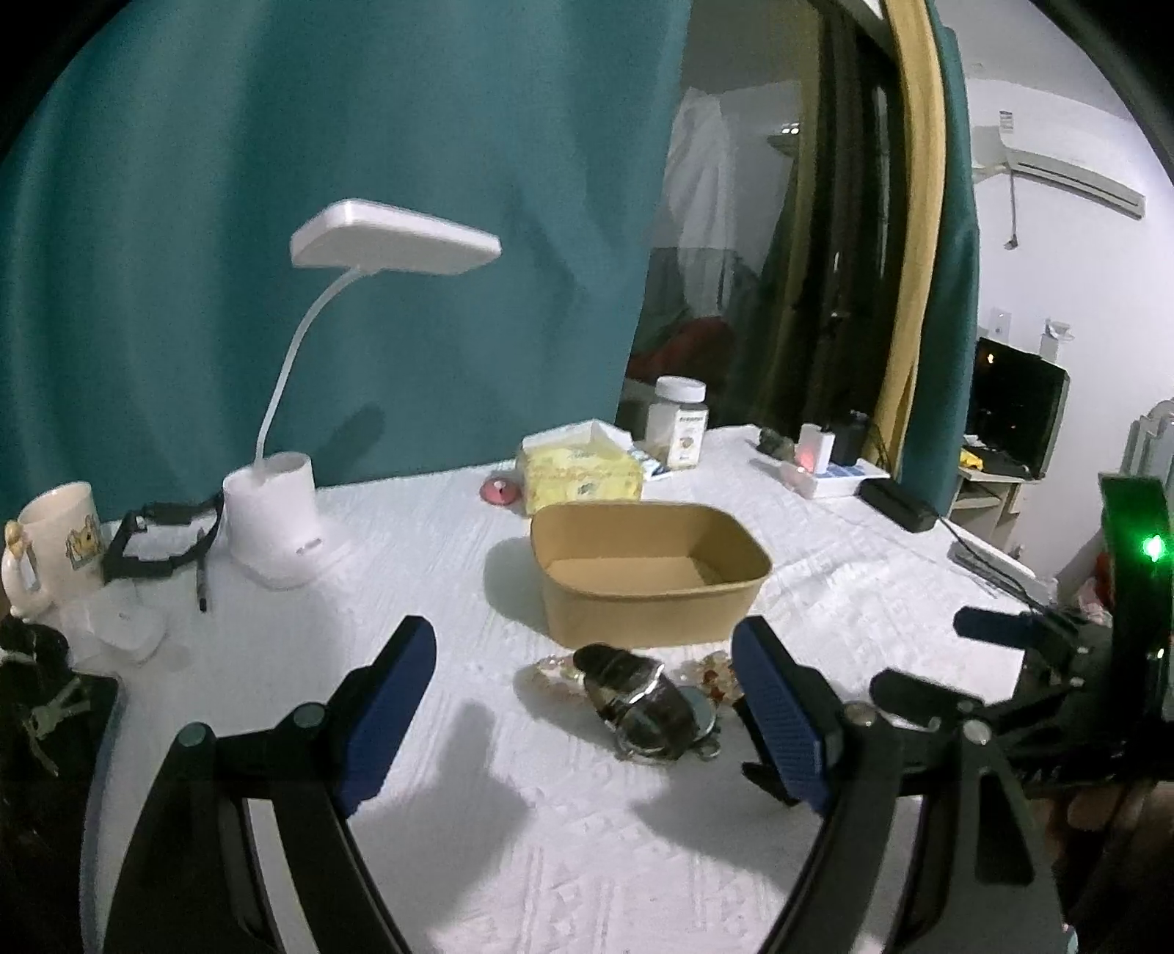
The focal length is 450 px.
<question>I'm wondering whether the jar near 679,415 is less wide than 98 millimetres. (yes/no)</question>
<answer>yes</answer>
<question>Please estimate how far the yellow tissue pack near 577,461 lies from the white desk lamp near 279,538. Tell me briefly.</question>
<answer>Looks like 290 millimetres.</answer>
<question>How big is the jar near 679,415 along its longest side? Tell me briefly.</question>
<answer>close to 119 millimetres</answer>
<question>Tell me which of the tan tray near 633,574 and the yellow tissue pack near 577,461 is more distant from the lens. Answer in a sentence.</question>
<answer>It's the yellow tissue pack.</answer>
